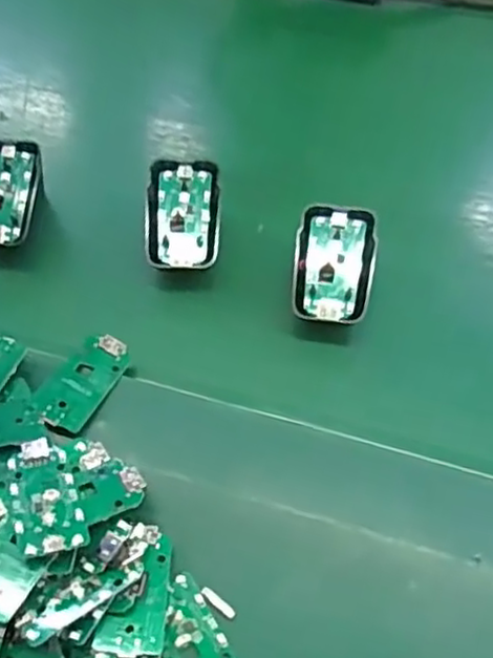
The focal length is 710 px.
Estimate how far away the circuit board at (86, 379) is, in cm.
40.0
